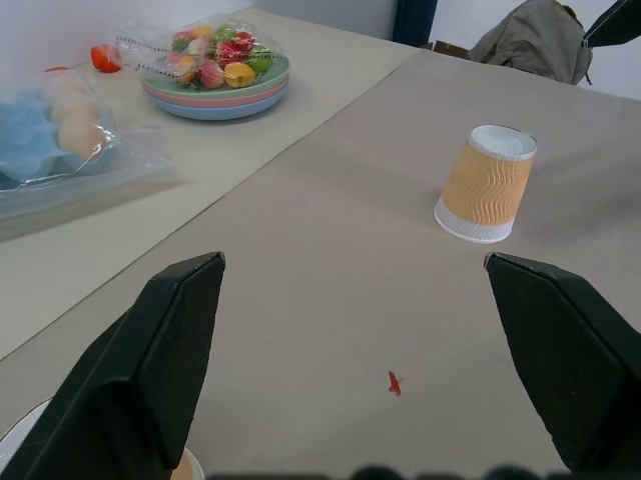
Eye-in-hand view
Checking: how far is pixel 131,259 from my camera right now? Use a full sentence.
The distance between the lens and pixel 131,259 is 0.325 m.
Could you estimate how far pixel 332,146 is from the camera? Use a full sentence.
The photo places pixel 332,146 at a depth of 0.467 m.
What's the 3D distance pixel 35,258 to pixel 332,146? Use a full sentence.
Taking depth into account, pixel 35,258 and pixel 332,146 are 0.314 m apart.
